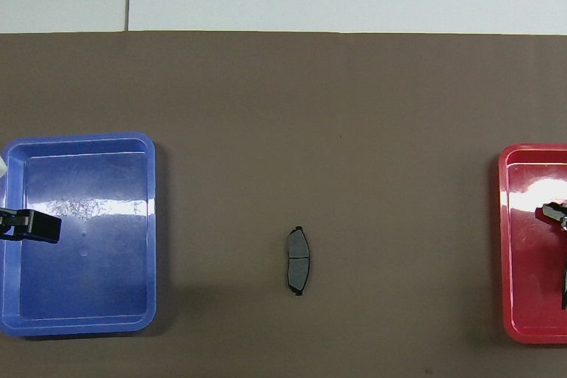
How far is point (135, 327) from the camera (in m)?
0.81
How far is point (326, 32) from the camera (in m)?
0.90
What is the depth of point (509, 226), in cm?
84.6
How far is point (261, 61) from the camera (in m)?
0.89
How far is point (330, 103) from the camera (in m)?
0.89
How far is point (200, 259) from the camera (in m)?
0.86
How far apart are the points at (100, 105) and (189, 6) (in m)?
0.24
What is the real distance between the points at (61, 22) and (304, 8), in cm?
44.1
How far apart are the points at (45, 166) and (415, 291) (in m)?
0.68
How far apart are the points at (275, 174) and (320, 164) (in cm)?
8.1
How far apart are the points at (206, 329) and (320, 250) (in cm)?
23.2
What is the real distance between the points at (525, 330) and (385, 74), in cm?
50.0
